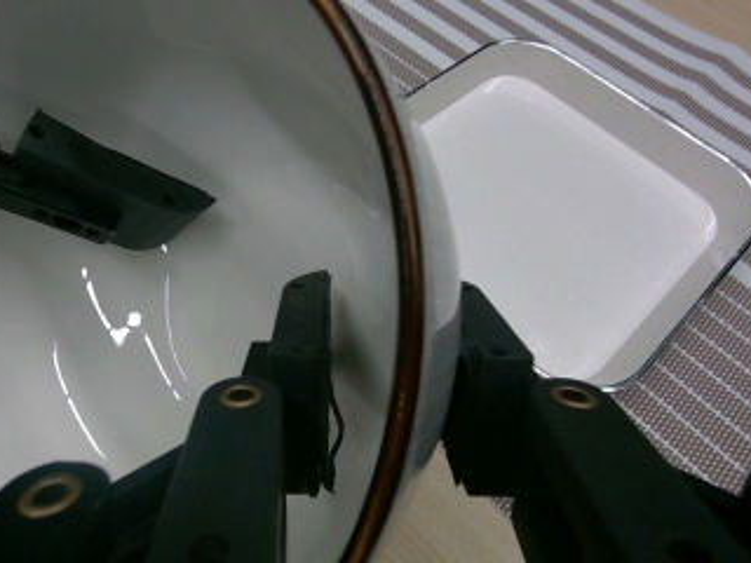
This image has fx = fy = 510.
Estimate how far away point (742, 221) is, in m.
0.22
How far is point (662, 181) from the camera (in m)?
0.24
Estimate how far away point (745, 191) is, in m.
0.23
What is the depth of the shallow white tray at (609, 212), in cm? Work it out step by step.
True size ~ 15.0 cm
Edge pixels: (421, 89), (688, 310)
Size in pixels = sqrt((688 - 421)**2 + (310 - 89)**2) = 347 px
Depth = focal length * true size / size in pixels = 510 * 15.0 / 347 = 22.0 cm
